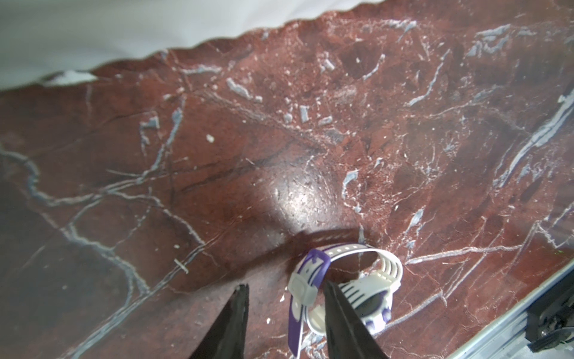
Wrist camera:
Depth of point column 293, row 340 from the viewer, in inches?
3.9 inches

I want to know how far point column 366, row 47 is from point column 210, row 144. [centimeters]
8.6 centimeters

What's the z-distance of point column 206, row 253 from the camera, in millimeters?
98 millimeters

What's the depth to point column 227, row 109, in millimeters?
86 millimeters

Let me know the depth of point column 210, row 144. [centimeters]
8.7 centimeters

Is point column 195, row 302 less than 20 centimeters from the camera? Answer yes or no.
Yes

